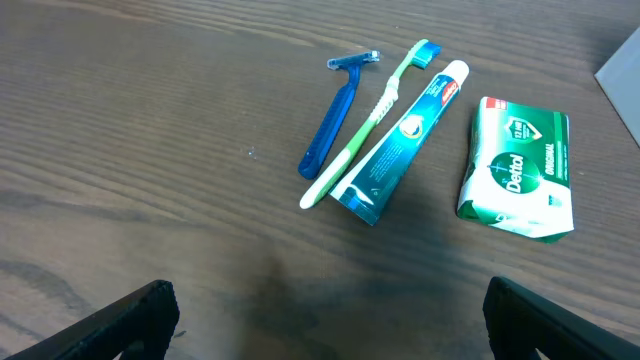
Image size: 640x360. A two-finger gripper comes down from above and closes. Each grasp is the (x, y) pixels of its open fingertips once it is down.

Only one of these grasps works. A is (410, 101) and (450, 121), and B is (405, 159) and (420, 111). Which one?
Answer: A

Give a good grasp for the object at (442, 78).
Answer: [[387, 118], [441, 151]]

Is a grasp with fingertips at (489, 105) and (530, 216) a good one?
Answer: No

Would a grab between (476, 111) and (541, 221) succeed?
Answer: No

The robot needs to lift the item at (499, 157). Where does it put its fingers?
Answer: [[438, 161], [575, 198]]

